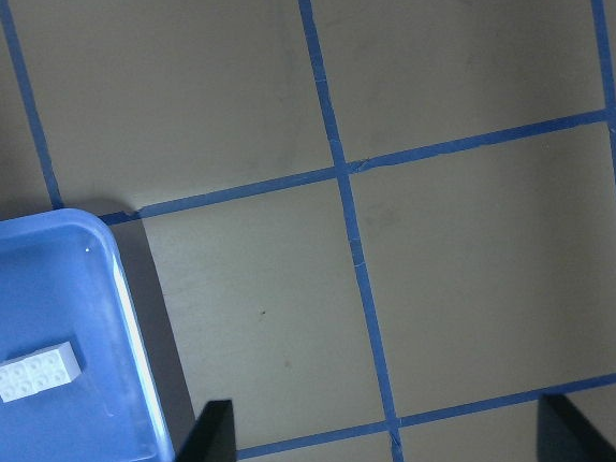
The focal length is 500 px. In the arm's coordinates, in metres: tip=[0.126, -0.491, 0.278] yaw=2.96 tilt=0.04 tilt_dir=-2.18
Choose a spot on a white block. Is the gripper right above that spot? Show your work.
White block: pixel (48, 367)
Going straight down, the gripper lands at: (355, 268)
Error right in the image ~ -0.265 m
Error up in the image ~ -0.077 m
Image right, in the arm's axes = (cos(yaw), sin(yaw)) = (cos(2.96), sin(2.96)) = (-0.984, 0.181)
Image up, in the arm's axes = (-sin(yaw), cos(yaw)) = (-0.181, -0.984)
Move = error right * image right + error up * image up = -0.265 * (-0.984, 0.181) + (-0.077) * (-0.181, -0.984) = (0.275, 0.028) m
Target = tip + move = (0.126, -0.491) + (0.275, 0.028) = (0.401, -0.463) m
Length of the move = sqrt(0.275**2 + 0.028**2) = 0.276 m
Lined up (within 0.02 m)? 0.276 >= 0.02, so no
